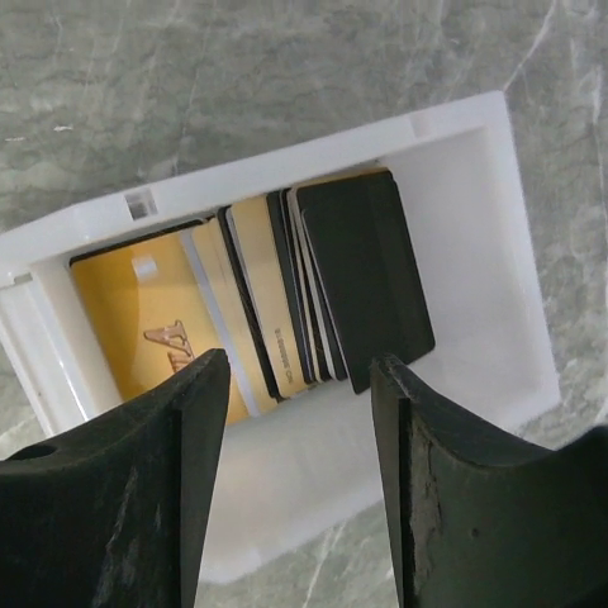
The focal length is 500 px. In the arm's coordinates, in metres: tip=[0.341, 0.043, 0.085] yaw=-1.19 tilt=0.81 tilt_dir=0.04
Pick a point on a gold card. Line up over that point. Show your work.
Gold card: pixel (138, 290)
Where the gripper would land: (257, 320)
Error right in the picture ≈ -0.047 m
Error up in the picture ≈ 0.014 m
Picture right, in the arm's axes = (cos(yaw), sin(yaw)) = (cos(-1.19), sin(-1.19)) = (0.372, -0.928)
Picture up, in the arm's axes = (-sin(yaw), cos(yaw)) = (0.928, 0.372)
Move = error right × picture right + error up × picture up = -0.047 × (0.372, -0.928) + 0.014 × (0.928, 0.372) = (-0.004, 0.049) m
New position = tip + move = (0.341, 0.043) + (-0.004, 0.049) = (0.337, 0.092) m
Length of the move = √((-0.004)² + 0.049²) = 0.049 m
Lined up already (within 0.02 m)? 0.049 ≥ 0.02, so no
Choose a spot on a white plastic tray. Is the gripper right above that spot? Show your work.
White plastic tray: pixel (299, 469)
Where the gripper would land: (257, 320)
Error right in the picture ≈ 0.007 m
Error up in the picture ≈ -0.050 m
Picture right, in the arm's axes = (cos(yaw), sin(yaw)) = (cos(-1.19), sin(-1.19)) = (0.372, -0.928)
Picture up, in the arm's axes = (-sin(yaw), cos(yaw)) = (0.928, 0.372)
Move = error right × picture right + error up × picture up = 0.007 × (0.372, -0.928) + (-0.050) × (0.928, 0.372) = (-0.044, -0.025) m
New position = tip + move = (0.341, 0.043) + (-0.044, -0.025) = (0.297, 0.018) m
Length of the move = √((-0.044)² + (-0.025)²) = 0.051 m
Lined up (within 0.02 m)? 0.051 ≥ 0.02, so no
